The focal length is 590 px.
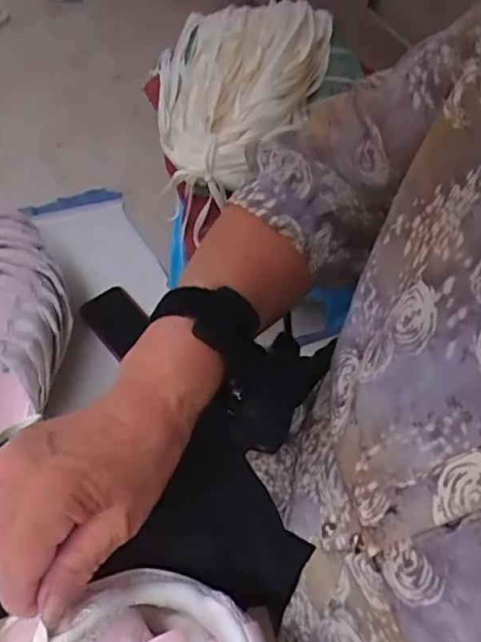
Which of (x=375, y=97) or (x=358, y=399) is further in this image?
(x=375, y=97)

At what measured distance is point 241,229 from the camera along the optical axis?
1.097ft

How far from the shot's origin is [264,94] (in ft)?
2.234

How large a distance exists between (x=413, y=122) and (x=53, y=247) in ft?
3.012

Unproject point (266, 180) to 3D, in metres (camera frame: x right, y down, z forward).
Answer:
(0.015, -0.082, 0.339)

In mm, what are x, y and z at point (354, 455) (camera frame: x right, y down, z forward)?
(52, 62, 273)

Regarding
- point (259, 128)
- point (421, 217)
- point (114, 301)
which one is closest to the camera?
point (421, 217)

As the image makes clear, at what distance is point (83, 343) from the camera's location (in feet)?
3.185

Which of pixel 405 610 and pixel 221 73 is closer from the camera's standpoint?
pixel 405 610

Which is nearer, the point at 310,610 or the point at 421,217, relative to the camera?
the point at 421,217

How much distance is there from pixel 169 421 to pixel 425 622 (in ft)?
0.453

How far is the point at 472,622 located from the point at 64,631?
181 millimetres

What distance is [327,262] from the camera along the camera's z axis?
35.1cm

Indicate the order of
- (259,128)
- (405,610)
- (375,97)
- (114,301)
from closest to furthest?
(405,610), (375,97), (259,128), (114,301)

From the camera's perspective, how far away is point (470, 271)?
24.5 cm

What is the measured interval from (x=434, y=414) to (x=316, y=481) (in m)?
0.115

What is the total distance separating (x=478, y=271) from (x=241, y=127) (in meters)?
0.474

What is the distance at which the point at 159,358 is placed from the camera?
0.301 metres

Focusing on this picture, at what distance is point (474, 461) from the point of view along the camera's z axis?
0.229m

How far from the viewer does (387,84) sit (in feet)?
1.028

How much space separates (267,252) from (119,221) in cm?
88.4

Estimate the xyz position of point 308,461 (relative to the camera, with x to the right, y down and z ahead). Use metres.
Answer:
(0.041, 0.085, 0.358)

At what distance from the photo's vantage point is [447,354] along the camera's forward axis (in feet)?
0.823
